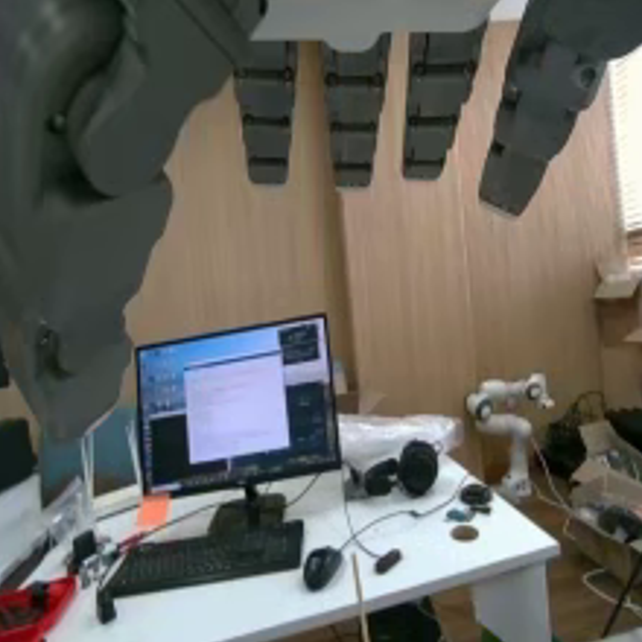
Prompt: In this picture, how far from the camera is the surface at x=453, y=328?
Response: 270 centimetres

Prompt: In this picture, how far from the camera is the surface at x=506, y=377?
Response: 280 centimetres

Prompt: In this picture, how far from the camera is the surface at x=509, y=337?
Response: 281 centimetres

